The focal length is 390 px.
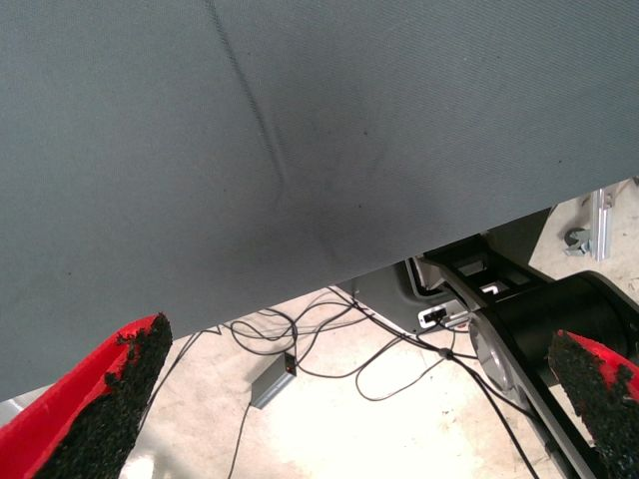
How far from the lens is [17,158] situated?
171 mm

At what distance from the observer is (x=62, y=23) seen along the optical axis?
149 mm

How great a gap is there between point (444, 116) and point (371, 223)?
0.210ft

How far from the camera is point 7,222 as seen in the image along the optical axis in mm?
183

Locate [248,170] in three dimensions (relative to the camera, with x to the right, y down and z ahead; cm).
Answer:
(-3.7, -3.5, 18.6)

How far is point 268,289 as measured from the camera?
0.22 m

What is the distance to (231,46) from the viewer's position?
160 millimetres

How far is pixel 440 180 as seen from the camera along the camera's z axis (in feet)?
0.66

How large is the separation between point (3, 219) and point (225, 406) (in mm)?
1391

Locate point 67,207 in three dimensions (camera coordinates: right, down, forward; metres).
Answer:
(-0.124, -0.017, 0.184)

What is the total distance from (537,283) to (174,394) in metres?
1.25

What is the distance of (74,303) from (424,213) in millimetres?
196

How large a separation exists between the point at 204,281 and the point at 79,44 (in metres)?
0.12

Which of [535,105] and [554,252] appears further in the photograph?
[554,252]

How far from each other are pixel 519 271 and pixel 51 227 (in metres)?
0.65

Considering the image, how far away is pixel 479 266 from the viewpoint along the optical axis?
2.562 feet

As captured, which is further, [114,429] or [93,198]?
[93,198]

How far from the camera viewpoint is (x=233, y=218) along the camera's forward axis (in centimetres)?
19.7

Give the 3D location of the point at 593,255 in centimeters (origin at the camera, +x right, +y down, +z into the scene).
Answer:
(83.1, 3.9, 119.5)

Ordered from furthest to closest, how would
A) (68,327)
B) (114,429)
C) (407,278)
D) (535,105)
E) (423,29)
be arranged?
(407,278), (68,327), (535,105), (423,29), (114,429)

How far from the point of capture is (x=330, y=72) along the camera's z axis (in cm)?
17.0

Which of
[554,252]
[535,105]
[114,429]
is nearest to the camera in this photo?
[114,429]

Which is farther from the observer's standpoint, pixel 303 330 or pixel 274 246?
pixel 303 330
